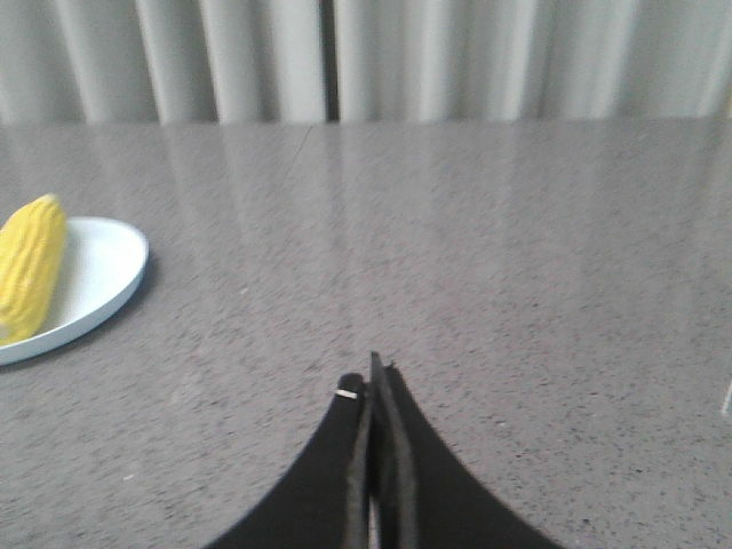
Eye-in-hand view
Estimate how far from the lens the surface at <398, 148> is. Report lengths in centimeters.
Around 69.9cm

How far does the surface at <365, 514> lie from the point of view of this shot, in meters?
Around 0.070m

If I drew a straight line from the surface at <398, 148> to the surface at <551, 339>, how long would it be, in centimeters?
Around 38.1cm

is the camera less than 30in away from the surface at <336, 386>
Yes

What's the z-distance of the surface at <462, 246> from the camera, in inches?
Around 19.4in

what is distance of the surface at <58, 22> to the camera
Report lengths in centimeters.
Around 75.7cm

